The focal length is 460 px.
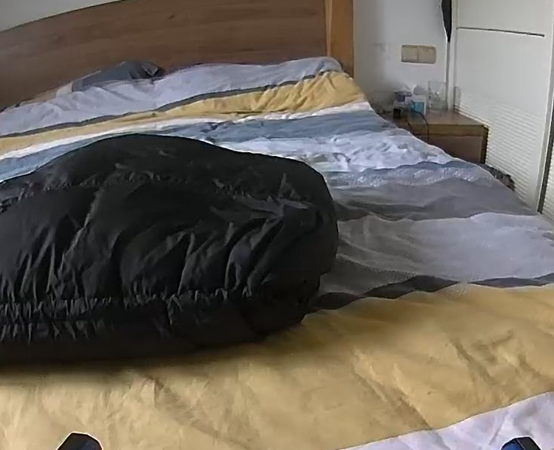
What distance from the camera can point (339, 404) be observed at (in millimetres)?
338

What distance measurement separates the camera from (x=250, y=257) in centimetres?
38.9

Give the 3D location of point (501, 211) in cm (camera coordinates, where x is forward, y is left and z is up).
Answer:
(70.7, -37.1, 3.2)

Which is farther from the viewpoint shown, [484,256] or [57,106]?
[57,106]

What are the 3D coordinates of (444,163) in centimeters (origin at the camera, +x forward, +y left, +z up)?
(92.0, -34.7, 13.8)

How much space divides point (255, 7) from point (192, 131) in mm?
836

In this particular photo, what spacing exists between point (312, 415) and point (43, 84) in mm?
2014

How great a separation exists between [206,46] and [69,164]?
4.932 ft

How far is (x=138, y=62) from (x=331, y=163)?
1259 millimetres

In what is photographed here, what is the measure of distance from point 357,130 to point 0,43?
1666 mm

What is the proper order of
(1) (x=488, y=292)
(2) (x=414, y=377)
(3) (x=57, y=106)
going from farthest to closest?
(3) (x=57, y=106)
(1) (x=488, y=292)
(2) (x=414, y=377)

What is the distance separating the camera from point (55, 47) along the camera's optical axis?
5.861ft

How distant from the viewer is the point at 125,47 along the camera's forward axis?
6.016ft

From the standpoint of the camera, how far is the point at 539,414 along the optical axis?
30.6 centimetres

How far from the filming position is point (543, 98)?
4.668 ft

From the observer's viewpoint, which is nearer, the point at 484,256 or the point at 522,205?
the point at 484,256

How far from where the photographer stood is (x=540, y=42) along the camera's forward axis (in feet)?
4.533

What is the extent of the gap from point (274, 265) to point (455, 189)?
51.8 cm

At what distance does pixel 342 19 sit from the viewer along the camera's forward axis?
1.885 meters

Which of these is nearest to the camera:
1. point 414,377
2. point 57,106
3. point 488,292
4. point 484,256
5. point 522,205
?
point 414,377

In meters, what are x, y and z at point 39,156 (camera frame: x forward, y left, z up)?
(1.295, 0.734, 0.238)

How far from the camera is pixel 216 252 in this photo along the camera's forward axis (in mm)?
393

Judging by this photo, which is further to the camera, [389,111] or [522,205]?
[389,111]
